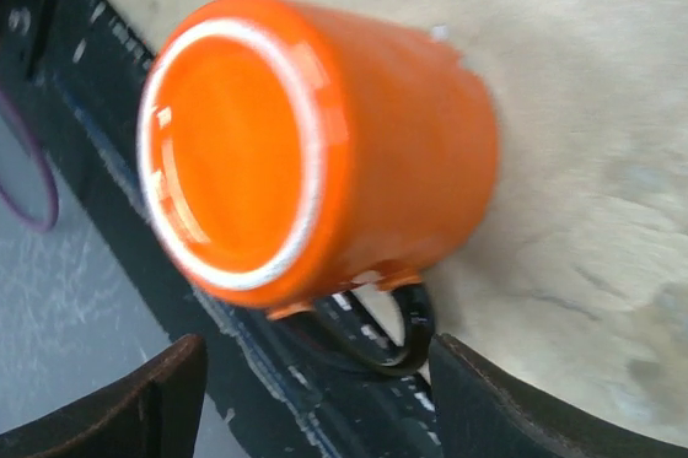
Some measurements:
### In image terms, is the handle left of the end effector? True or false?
false

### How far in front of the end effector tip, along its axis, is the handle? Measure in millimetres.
Looks like 19mm.

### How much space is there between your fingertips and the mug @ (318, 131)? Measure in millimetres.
Roughly 59mm.

